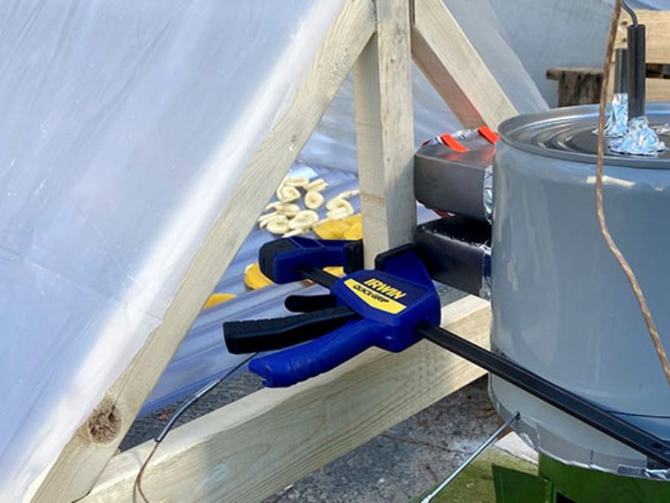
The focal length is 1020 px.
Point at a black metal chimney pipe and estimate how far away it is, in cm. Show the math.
Pixel: (636, 70)
Edge pixels: (635, 117), (636, 24)
Size in pixels = sqrt((636 - 635)**2 + (117 - 24)**2) = 93 px
Real size ~ 7.0 cm
Depth = focal length * real size / size in pixels = 1020 * 7.0 / 93 = 76.8 cm
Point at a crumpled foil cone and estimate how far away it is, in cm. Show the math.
Pixel: (638, 139)
Edge pixels: (607, 143), (658, 137)
Size in pixels = sqrt((658 - 607)**2 + (143 - 137)**2) = 51 px
Real size ~ 3.9 cm
Depth = focal length * real size / size in pixels = 1020 * 3.9 / 51 = 78.0 cm
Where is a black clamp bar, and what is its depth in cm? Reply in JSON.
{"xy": [540, 390], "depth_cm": 76.7}
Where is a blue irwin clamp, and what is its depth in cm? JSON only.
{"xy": [390, 326], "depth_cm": 86.4}
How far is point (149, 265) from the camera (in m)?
0.82
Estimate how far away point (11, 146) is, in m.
0.99
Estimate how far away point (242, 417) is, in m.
0.96
